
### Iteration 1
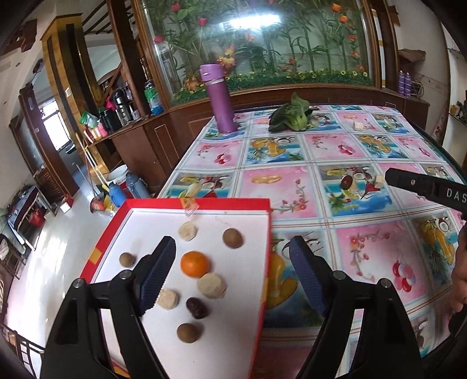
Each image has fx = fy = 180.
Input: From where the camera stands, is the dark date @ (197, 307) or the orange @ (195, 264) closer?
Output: The dark date.
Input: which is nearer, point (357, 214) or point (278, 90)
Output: Point (357, 214).
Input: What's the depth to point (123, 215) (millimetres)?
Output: About 288 mm.
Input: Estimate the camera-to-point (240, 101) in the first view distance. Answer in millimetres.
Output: About 1204 mm.
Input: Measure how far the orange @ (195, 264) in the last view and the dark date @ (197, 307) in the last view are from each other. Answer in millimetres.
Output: About 48 mm.

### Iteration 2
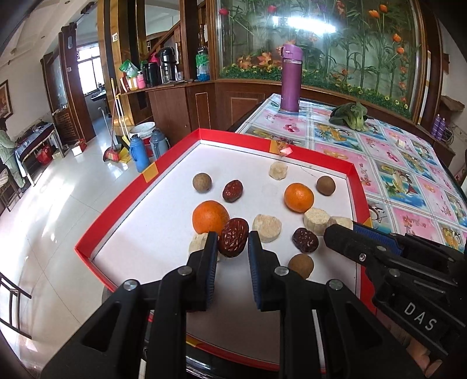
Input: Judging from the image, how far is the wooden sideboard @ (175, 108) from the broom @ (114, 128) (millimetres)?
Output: About 1090 mm.
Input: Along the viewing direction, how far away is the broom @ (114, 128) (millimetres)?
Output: About 1804 mm.
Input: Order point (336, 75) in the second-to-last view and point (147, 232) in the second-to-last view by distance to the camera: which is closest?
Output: Point (147, 232) in the second-to-last view.
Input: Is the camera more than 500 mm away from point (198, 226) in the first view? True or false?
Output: False.
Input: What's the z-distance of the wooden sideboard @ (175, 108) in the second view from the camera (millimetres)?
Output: About 1368 mm.
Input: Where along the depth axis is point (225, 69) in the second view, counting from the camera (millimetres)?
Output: About 1238 mm.
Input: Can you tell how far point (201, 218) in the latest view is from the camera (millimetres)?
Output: About 147 mm.
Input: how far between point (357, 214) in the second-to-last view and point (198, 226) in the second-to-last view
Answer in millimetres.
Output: About 239 mm.
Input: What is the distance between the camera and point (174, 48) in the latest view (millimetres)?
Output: About 1291 mm.
